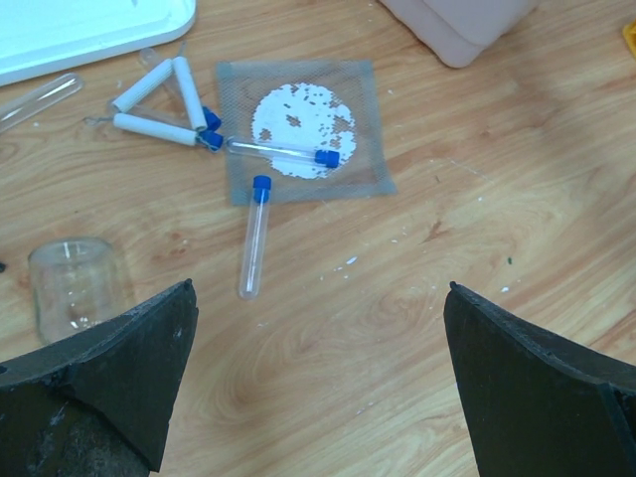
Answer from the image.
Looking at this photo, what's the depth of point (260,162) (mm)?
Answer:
325
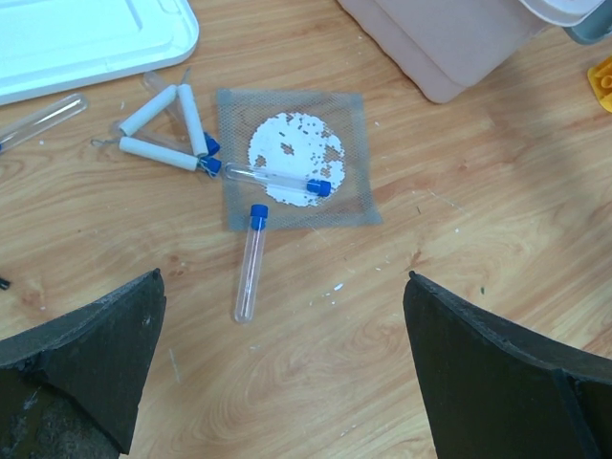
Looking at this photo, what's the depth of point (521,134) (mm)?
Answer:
436
